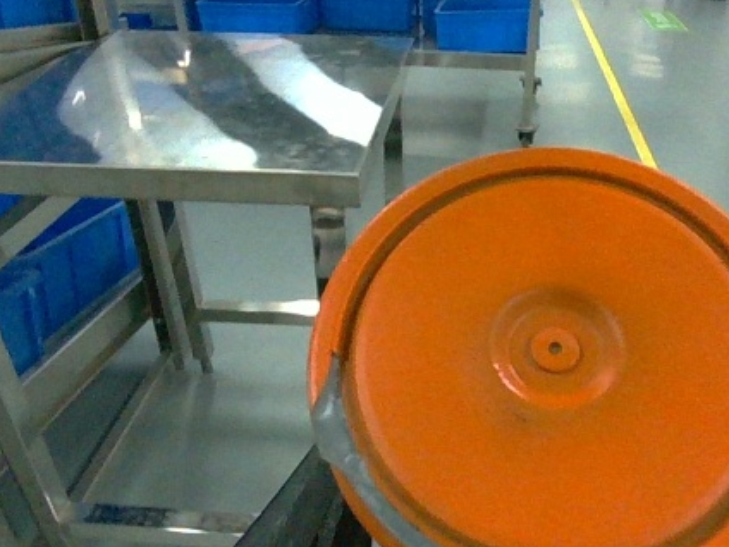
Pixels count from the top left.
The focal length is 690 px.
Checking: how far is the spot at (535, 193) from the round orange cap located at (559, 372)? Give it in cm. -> 1.8
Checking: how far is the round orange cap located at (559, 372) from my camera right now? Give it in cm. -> 6.6
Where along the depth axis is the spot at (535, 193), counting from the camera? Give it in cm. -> 6.8
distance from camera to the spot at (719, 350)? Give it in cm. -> 6.3
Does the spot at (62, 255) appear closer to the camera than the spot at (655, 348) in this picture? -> no
